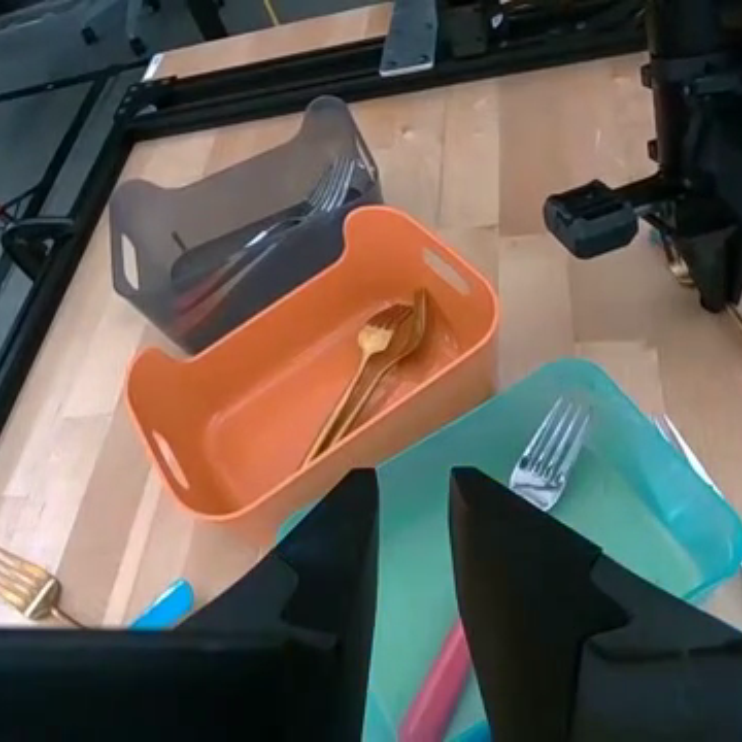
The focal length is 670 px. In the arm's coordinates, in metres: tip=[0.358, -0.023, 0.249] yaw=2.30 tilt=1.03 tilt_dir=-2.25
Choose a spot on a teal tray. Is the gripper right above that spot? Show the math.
Teal tray: at (637, 503)
Going straight down, the gripper lands: below the picture
Error right in the picture ~ 0.081 m
Error up in the picture ~ 0.111 m
Picture right, in the arm's axes = (cos(yaw), sin(yaw)) = (cos(2.30), sin(2.30)) = (-0.666, 0.746)
Picture up, in the arm's axes = (-sin(yaw), cos(yaw)) = (-0.746, -0.666)
Move = error right * picture right + error up * picture up = 0.081 * (-0.666, 0.746) + 0.111 * (-0.746, -0.666) = (-0.137, -0.014) m
Goal = tip + move = (0.358, -0.023) + (-0.137, -0.014) = (0.221, -0.037) m
Distance to move = sqrt((-0.137)**2 + (-0.014)**2) = 0.138 m
Lined up (within 0.02 m)? 0.138 >= 0.02, so no
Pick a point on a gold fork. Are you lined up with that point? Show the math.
Gold fork: at (23, 584)
Going straight down, the gripper lands: below the picture
Error right in the picture ~ -0.296 m
Error up in the picture ~ 0.104 m
Picture right, in the arm's axes = (cos(yaw), sin(yaw)) = (cos(2.30), sin(2.30)) = (-0.666, 0.746)
Picture up, in the arm's axes = (-sin(yaw), cos(yaw)) = (-0.746, -0.666)
Move = error right * picture right + error up * picture up = -0.296 * (-0.666, 0.746) + 0.104 * (-0.746, -0.666) = (0.120, -0.290) m
Goal = tip + move = (0.358, -0.023) + (0.120, -0.290) = (0.478, -0.313) m
Distance to move = sqrt(0.120**2 + (-0.290)**2) = 0.314 m
Lined up (within 0.02 m)? 0.314 >= 0.02, so no
